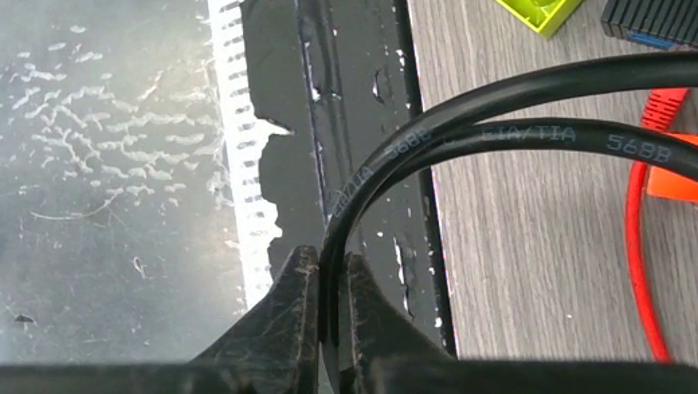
Query: How far from the spot at pixel (352, 189) is the spot at pixel (227, 201), in centimeters?
Result: 26.3
Query: How far from the spot at pixel (118, 276) is the spot at pixel (152, 322), in centimeters?
Result: 4.5
Query: How far from the spot at pixel (157, 165) is the spot at pixel (269, 6), in centimeters?
Result: 13.6
Query: What's the distance to the spot at pixel (352, 189) from the camera position, in centimeters?
Result: 11.6
